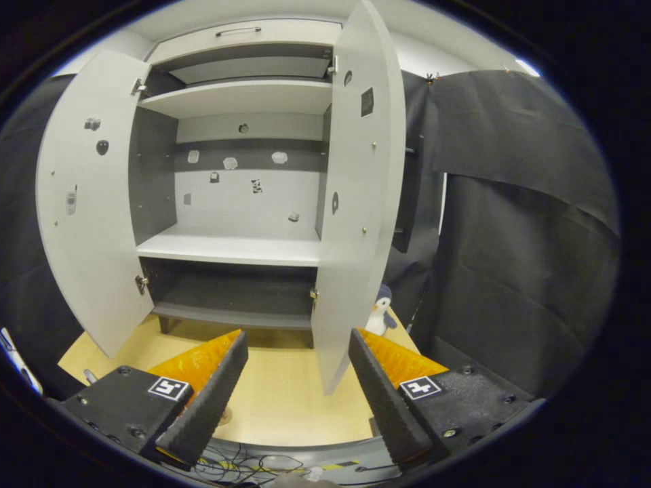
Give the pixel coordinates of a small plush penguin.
(380, 315)

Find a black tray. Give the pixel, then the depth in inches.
Not visible

